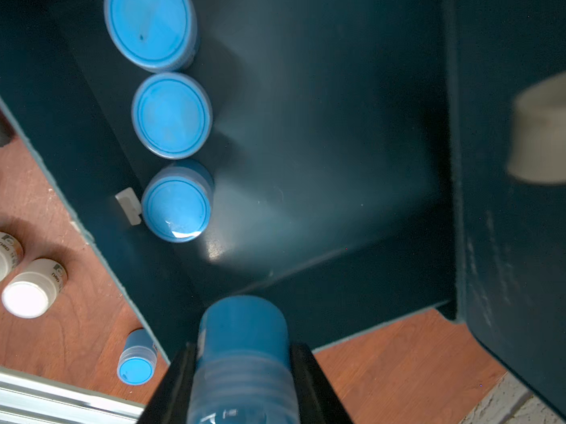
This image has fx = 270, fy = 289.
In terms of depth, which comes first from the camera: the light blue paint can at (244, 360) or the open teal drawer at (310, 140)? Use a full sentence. Weighing the light blue paint can at (244, 360) against the open teal drawer at (310, 140) for camera distance, the nearer is the light blue paint can.
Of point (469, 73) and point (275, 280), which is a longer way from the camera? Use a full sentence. Of point (469, 73) and point (275, 280), the one with the larger depth is point (275, 280).
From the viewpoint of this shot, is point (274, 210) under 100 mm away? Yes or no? No
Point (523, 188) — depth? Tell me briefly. Point (523, 188) lies at roughly 81 mm from the camera.
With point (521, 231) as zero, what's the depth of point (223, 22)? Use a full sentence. From the viewpoint, point (223, 22) is farther than point (521, 231) by approximately 48 mm.
